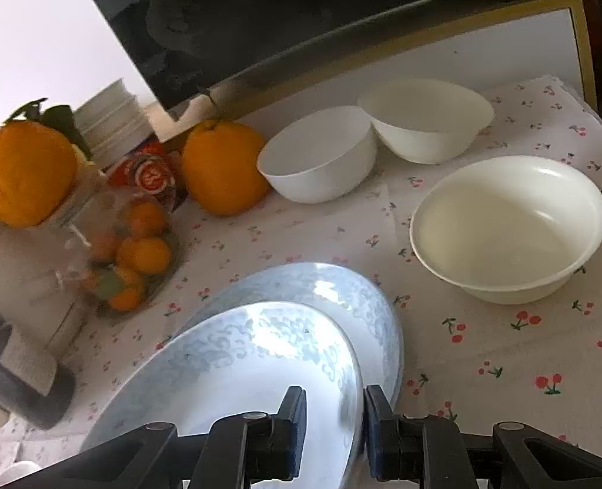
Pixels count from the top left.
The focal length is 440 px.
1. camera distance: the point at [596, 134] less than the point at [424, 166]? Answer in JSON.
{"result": true}
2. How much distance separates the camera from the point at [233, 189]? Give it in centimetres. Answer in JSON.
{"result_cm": 41.7}
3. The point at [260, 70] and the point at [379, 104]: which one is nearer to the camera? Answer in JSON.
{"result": "point at [379, 104]"}
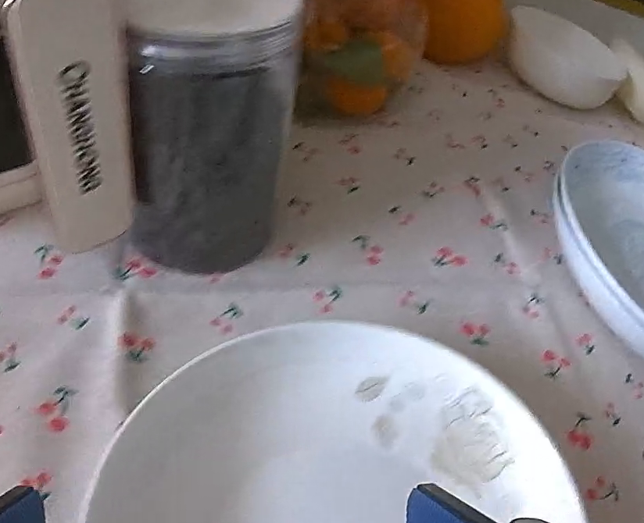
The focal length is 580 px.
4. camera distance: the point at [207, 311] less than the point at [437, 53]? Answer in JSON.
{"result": true}
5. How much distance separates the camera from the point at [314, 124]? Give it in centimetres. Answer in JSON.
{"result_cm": 34.0}
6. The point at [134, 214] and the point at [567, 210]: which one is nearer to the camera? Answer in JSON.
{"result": "point at [134, 214]"}
